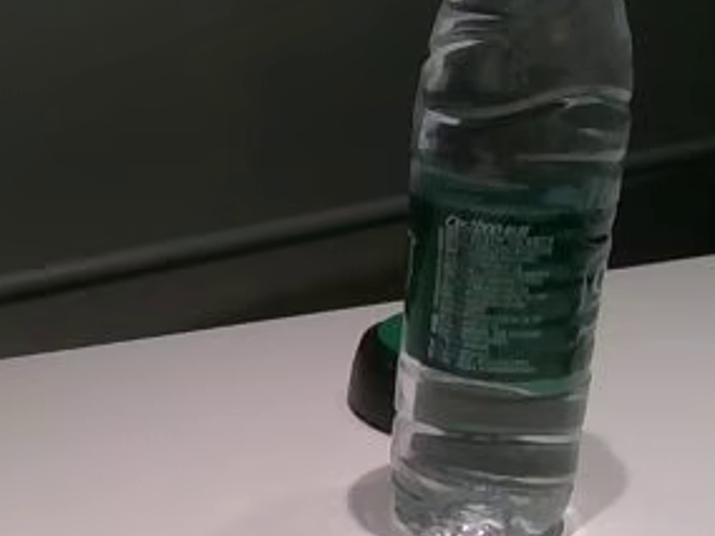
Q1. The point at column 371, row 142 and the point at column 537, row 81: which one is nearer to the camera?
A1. point at column 537, row 81

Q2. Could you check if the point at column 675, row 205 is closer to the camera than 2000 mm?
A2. yes

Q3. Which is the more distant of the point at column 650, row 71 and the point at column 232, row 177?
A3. point at column 650, row 71

